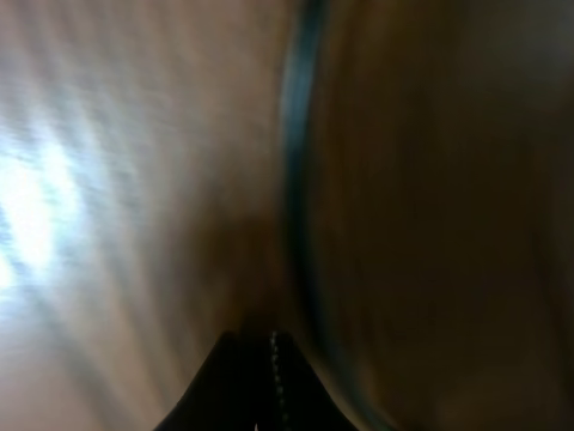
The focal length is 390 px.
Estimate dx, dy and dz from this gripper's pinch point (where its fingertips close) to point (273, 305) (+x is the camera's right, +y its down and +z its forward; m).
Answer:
(0.005, -0.012, 0.000)

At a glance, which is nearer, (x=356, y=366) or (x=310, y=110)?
(x=310, y=110)

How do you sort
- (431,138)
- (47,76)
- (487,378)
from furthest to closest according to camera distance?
1. (487,378)
2. (431,138)
3. (47,76)

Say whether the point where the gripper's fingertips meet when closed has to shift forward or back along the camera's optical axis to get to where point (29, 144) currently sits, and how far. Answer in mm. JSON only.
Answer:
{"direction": "back", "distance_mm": 22}

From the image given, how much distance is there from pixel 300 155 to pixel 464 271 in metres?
0.05

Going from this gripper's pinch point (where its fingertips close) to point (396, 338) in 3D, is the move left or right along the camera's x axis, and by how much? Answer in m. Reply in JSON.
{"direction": "right", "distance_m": 0.038}

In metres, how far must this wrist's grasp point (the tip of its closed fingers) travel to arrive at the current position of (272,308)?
0.01

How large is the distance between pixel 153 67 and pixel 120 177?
23 mm

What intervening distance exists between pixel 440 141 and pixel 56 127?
83 mm

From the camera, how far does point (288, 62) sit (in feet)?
0.26

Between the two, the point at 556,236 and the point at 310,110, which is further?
the point at 556,236

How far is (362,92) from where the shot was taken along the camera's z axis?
84 millimetres

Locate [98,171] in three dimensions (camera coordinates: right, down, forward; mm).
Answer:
(-39, -9, 78)

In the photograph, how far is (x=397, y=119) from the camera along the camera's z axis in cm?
8.8

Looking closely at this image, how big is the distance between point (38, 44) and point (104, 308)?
0.187ft

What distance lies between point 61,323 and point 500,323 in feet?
0.38

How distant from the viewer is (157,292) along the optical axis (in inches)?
3.51

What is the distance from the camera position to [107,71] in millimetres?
73

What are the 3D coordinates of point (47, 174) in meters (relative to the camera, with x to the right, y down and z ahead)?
(-0.049, -0.008, 0.075)

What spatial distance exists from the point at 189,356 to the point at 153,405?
0.02 metres

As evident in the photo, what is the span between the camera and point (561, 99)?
96 millimetres

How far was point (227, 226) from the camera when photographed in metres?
0.09

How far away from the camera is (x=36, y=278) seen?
81mm

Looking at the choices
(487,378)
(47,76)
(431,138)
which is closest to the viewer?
(47,76)

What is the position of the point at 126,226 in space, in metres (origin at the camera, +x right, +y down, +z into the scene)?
(-0.035, 0.003, 0.083)

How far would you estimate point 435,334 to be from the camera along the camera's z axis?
4.29 inches

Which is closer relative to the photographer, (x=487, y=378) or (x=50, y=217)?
(x=50, y=217)
